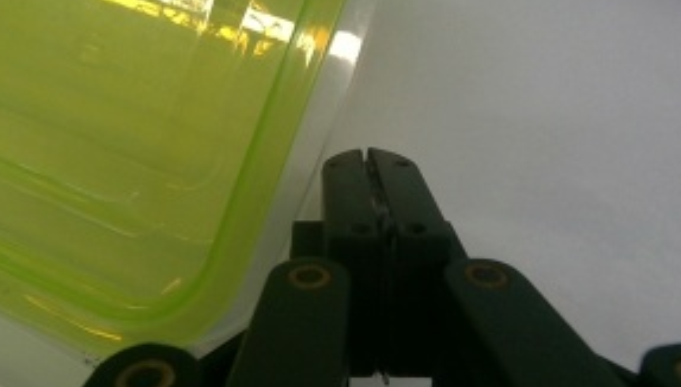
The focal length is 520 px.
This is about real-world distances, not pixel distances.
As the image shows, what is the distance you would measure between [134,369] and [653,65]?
5.42 inches

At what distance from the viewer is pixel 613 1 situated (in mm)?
133

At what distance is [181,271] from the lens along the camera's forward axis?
0.133 m

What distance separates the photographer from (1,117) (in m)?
0.148

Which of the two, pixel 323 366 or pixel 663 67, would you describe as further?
pixel 663 67

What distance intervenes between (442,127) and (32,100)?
11.9 centimetres

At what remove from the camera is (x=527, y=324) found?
0.064 meters

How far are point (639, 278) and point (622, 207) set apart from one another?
1.8cm

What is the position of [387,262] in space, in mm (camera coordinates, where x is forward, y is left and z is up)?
(79, -7, -10)

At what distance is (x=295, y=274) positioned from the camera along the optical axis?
0.073m

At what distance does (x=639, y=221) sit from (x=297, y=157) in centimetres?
8.7

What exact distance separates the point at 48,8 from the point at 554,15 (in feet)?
0.475

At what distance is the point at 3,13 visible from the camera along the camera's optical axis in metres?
0.149

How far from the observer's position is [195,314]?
129 millimetres

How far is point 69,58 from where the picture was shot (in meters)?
0.147

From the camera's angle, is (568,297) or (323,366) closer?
(323,366)

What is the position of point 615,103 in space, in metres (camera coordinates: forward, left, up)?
(0.133, -0.070, 0.023)

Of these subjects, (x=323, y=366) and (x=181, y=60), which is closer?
(x=323, y=366)

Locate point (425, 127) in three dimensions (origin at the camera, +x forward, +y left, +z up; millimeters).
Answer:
(138, -23, 18)

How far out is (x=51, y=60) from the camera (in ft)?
0.483

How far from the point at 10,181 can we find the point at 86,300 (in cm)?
4.7
